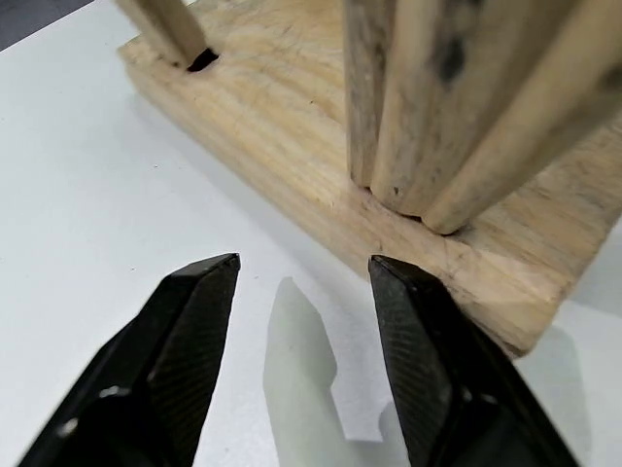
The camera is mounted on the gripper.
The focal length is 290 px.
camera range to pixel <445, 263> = 4 in
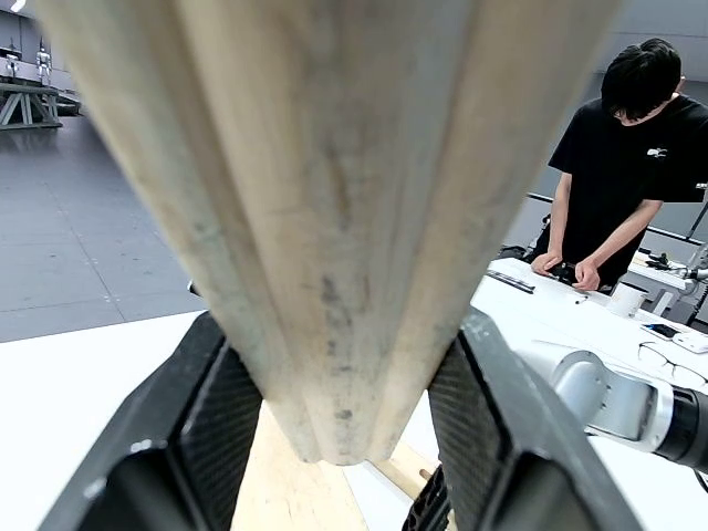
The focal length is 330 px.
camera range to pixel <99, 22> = 2 in
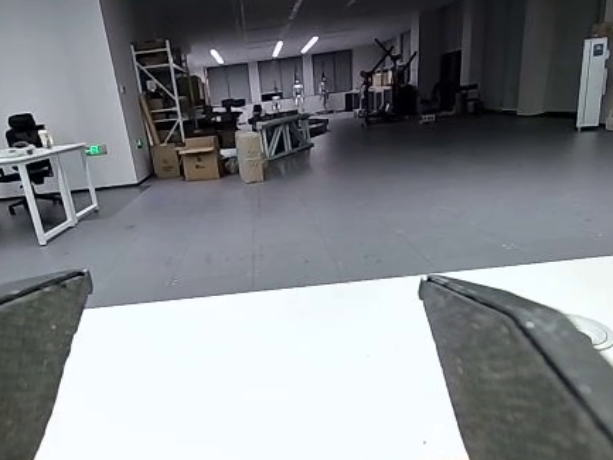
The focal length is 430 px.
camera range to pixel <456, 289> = 3 in
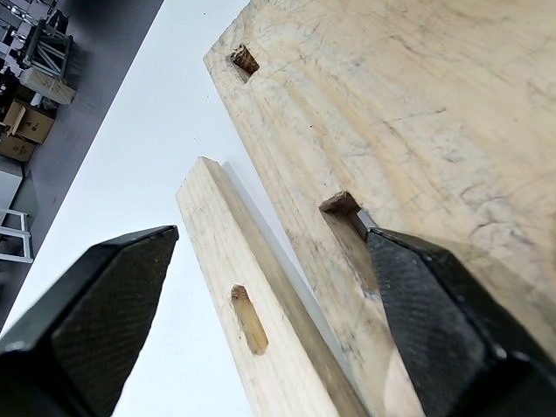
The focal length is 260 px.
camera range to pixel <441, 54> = 4 in
